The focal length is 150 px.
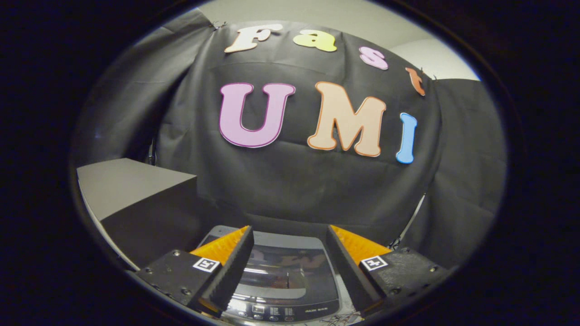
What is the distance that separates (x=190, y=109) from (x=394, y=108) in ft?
2.16

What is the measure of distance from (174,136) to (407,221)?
0.97m

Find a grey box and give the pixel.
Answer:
[136, 189]

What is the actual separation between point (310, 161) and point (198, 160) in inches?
13.22

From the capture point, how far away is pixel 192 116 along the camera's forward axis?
362mm

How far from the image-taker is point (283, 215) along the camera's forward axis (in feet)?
1.34

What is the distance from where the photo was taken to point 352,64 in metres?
0.32

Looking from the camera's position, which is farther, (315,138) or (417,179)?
(417,179)

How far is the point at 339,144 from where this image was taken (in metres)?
0.36

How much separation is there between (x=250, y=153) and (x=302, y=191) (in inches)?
7.13

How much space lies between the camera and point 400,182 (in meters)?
0.42

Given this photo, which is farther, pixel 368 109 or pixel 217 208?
pixel 217 208

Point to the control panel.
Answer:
(281, 313)

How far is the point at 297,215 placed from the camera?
1.343 feet

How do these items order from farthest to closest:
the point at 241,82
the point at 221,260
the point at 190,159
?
the point at 190,159 → the point at 241,82 → the point at 221,260

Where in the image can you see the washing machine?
(285,289)

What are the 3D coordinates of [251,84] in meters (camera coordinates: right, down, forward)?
(-0.115, -0.262, 0.331)

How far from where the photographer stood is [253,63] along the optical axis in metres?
0.31

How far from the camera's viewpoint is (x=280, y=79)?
1.068ft

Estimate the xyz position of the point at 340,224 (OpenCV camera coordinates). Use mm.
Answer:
(148, 201, 423)
